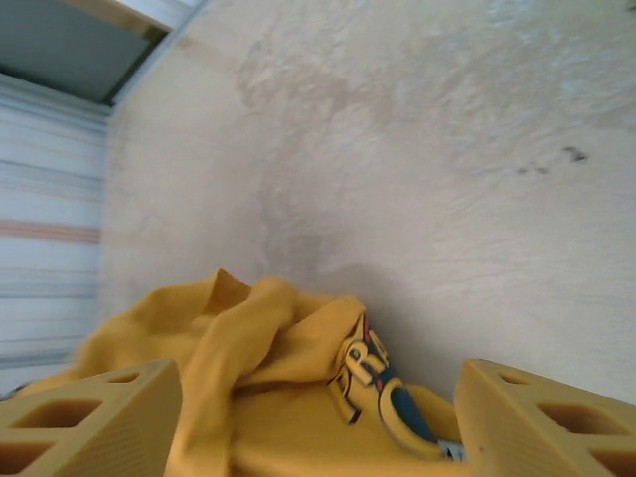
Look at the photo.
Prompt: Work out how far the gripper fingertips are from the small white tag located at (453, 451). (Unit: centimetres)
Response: ~12.5 centimetres

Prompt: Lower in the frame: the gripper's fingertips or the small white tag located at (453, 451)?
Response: The small white tag located at (453, 451)

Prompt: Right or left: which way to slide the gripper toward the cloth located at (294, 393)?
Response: Left

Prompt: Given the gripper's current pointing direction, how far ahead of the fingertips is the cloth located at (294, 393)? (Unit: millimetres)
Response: ~84 millimetres

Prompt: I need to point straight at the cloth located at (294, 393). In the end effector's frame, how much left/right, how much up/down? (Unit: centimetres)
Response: 1.3 centimetres to the left and 10.1 centimetres down

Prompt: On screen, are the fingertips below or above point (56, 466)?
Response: Above

